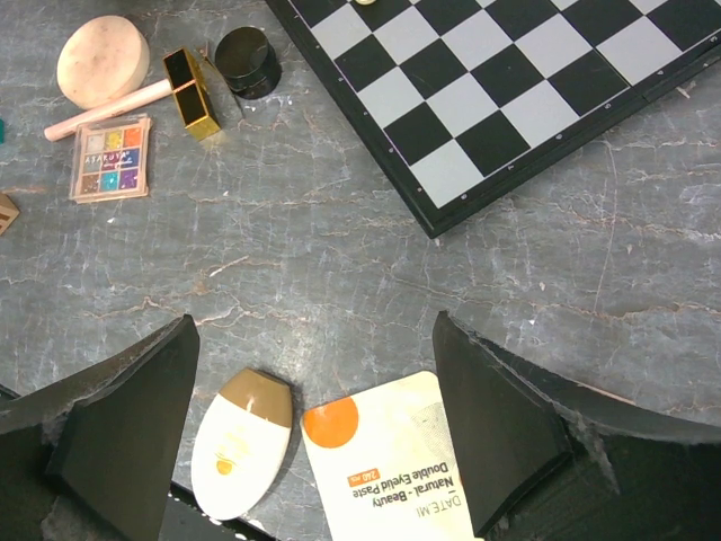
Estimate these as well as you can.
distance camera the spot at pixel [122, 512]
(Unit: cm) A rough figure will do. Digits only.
9
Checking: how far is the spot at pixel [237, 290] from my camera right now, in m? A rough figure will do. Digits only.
0.36
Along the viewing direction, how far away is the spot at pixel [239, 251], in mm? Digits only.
366
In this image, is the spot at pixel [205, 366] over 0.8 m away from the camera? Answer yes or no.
no
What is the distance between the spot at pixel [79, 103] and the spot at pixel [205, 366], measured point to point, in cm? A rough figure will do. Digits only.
27
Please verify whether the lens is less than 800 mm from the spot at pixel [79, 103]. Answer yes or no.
yes
